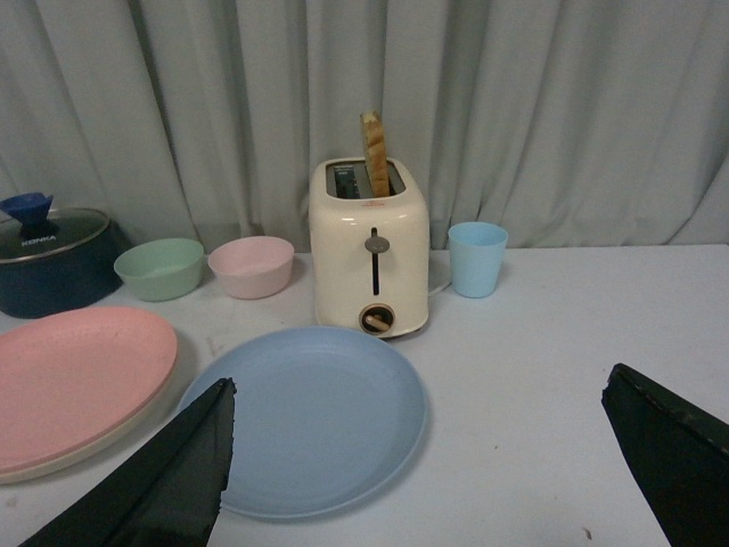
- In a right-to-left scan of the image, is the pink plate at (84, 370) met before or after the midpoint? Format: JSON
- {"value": "after"}
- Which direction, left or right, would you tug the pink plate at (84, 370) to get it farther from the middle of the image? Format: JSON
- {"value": "left"}
